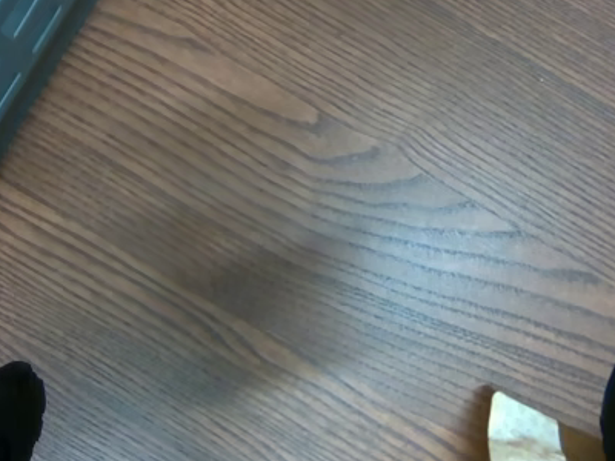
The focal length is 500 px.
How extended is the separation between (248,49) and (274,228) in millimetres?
105

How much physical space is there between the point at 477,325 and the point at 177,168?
19.4cm

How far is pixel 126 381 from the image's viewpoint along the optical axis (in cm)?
28.0

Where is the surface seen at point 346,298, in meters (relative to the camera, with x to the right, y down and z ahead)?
(0.022, 0.039, 0.286)

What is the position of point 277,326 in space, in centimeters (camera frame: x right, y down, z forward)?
(-1.7, 5.4, 28.4)

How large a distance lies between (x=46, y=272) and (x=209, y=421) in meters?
0.124

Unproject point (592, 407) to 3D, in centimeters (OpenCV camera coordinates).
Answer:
(16.6, 10.3, 28.9)

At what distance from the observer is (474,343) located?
288 mm

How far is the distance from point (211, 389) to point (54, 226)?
12.7 centimetres

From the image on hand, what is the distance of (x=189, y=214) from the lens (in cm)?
28.4

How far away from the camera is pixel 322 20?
0.946 ft

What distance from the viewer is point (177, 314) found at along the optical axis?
0.926ft

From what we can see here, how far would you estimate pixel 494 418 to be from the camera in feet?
0.918

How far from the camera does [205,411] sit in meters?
0.282

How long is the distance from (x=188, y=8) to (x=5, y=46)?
0.108m

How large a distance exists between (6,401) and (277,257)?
0.677ft

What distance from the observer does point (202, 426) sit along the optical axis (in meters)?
0.282

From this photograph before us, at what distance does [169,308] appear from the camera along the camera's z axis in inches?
11.11
